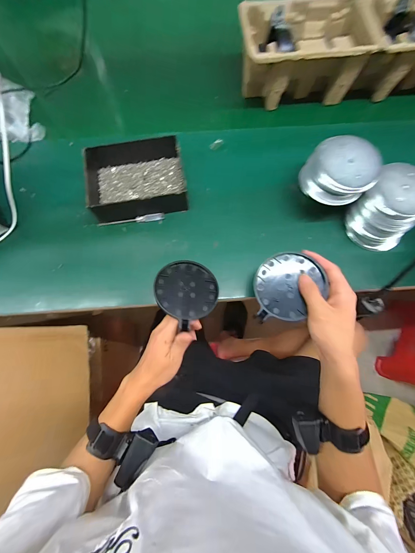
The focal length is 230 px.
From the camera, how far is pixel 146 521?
0.205 m

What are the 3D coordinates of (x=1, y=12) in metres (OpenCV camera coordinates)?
(-0.564, -0.724, 0.624)

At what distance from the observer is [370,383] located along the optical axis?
3.431ft

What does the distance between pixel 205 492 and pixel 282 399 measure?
260 mm

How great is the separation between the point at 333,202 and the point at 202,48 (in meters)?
0.576

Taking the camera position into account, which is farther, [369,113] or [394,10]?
[369,113]

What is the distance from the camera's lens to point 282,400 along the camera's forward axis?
1.558 ft

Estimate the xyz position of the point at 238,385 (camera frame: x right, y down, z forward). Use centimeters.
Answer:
(6.8, 24.1, 50.4)

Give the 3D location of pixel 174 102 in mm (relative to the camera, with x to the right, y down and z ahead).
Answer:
(-99, -523, 687)

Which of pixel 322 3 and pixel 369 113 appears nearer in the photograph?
pixel 322 3

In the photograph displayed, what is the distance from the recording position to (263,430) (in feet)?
1.470

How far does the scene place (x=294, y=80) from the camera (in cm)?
43.2

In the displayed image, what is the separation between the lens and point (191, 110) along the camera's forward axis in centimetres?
68.8

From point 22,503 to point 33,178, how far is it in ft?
1.610

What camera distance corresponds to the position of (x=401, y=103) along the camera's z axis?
1.650ft

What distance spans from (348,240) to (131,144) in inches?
16.91

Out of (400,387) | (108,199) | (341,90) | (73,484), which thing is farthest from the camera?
(400,387)

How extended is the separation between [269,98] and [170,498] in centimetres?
65.6

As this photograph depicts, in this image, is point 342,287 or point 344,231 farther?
point 344,231

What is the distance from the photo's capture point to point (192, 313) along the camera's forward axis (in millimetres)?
340

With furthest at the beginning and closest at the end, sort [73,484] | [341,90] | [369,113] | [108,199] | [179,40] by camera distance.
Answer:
1. [179,40]
2. [369,113]
3. [341,90]
4. [108,199]
5. [73,484]

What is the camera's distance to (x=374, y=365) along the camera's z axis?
1045mm

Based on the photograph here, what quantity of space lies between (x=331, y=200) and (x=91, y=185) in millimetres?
418
